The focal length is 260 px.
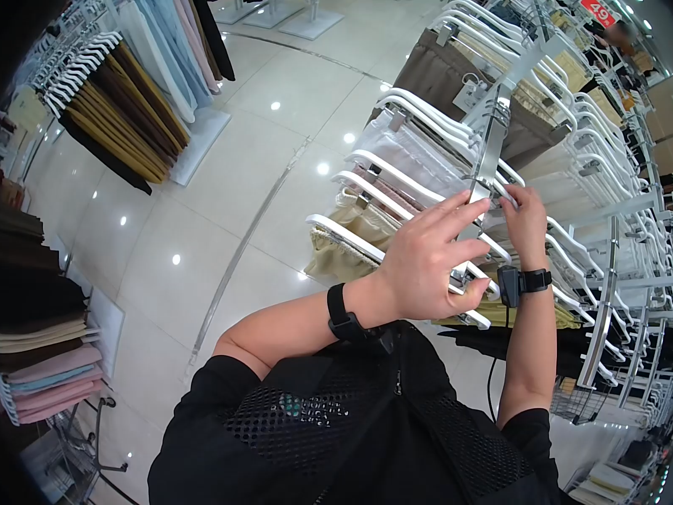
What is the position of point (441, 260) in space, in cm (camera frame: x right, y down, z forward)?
(10.0, 0.7, 23.4)

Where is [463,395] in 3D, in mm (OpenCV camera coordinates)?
(900, 1046, 1505)

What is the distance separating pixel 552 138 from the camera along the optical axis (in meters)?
0.361

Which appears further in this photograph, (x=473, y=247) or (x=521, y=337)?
(x=521, y=337)

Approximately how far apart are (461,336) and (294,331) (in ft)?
4.049

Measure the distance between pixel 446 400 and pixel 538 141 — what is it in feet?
1.755

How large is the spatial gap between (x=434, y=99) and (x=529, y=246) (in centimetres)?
39.9

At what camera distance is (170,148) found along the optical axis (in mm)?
1180

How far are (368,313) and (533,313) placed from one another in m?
0.285

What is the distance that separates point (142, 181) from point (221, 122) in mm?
712

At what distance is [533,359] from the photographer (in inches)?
11.79

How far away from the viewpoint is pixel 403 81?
1.686 feet

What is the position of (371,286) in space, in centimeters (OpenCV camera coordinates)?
(3.9, 3.9, 29.3)

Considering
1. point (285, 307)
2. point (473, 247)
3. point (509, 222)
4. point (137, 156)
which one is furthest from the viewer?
point (137, 156)

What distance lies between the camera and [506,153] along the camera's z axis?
0.464 metres

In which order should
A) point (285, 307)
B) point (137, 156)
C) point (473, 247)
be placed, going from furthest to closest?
point (137, 156)
point (285, 307)
point (473, 247)

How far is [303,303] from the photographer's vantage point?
324 mm

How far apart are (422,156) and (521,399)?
492 mm

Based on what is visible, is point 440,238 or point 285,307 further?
point 285,307

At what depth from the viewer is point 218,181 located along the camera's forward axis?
4.968 ft

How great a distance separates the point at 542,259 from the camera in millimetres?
329

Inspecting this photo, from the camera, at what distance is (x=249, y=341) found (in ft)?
1.050
